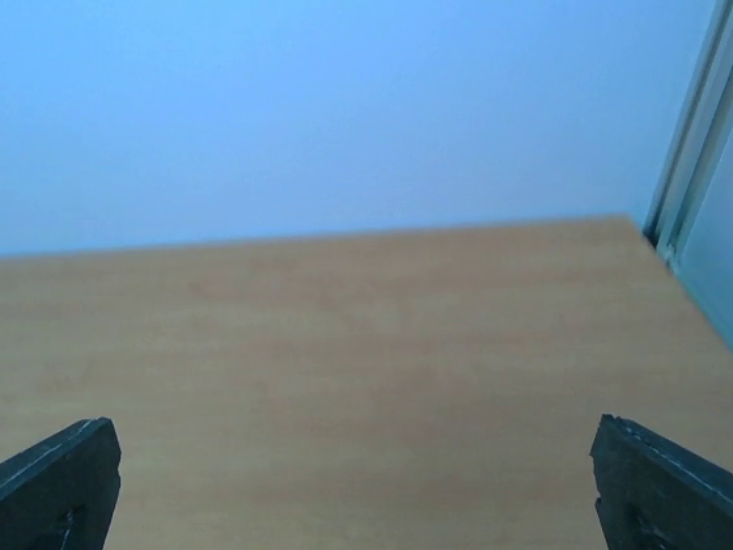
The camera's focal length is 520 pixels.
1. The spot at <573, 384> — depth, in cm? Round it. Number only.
36
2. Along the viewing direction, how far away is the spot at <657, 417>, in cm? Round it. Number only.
34
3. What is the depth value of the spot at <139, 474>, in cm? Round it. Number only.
33
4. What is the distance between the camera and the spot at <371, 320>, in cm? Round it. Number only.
42
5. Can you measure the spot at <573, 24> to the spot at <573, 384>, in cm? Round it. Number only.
28
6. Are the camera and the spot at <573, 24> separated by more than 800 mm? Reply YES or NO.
NO
